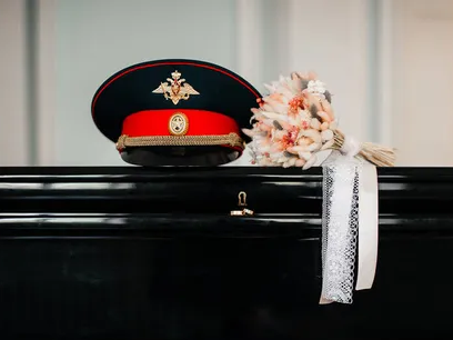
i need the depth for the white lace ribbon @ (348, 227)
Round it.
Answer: 28 inches
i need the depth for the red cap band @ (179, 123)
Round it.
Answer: 30 inches
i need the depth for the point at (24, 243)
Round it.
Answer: 30 inches
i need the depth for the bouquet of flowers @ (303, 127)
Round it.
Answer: 28 inches
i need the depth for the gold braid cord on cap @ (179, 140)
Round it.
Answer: 29 inches
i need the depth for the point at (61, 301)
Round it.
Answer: 30 inches
